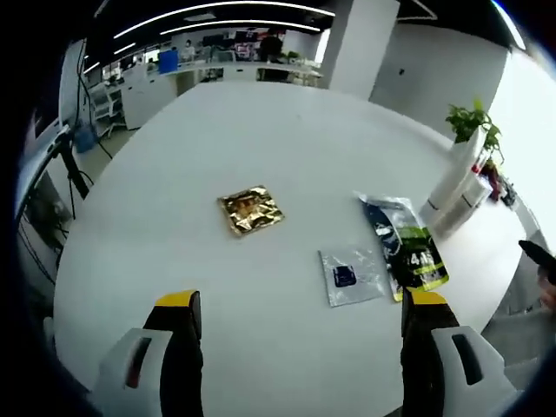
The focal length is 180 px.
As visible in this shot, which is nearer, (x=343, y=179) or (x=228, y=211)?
(x=228, y=211)

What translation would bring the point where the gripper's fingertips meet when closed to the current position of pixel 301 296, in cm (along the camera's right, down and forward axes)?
(0.8, 2.4, 3.0)

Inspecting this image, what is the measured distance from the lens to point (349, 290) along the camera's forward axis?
165 millimetres

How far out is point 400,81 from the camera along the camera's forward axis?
80.31 inches

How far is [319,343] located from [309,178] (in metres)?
0.21

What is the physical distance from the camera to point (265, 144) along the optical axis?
12.24 inches

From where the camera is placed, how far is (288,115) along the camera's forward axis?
0.43m

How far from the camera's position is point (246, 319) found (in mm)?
132

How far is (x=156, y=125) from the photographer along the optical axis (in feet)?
1.07

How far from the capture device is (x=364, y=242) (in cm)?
20.7

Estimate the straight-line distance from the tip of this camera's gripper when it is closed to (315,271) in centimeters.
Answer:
5.4

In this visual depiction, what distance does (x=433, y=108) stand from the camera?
171.4 cm

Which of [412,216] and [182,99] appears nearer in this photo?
[412,216]

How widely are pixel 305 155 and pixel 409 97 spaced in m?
2.97

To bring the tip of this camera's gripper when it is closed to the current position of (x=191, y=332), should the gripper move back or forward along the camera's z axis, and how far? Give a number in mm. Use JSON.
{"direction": "back", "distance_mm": 63}

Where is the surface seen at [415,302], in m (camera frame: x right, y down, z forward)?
(0.065, 0.049, 0.076)

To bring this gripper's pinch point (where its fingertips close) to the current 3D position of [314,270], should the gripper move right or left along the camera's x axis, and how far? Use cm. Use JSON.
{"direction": "right", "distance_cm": 2.1}

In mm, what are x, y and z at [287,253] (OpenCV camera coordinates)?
(-9, 39, 182)

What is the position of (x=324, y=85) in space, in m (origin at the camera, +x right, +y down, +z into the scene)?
(0.416, -1.895, 2.215)

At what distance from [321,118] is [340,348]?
0.52 m

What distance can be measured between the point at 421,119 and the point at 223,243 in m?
2.99

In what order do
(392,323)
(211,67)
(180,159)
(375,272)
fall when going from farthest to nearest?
(211,67)
(180,159)
(375,272)
(392,323)

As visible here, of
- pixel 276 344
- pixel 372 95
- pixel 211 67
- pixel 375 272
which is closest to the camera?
pixel 276 344

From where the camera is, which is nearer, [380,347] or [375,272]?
[380,347]

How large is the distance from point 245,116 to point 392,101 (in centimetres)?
308.4

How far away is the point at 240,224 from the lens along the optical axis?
7.60 inches

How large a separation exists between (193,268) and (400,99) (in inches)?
129.97
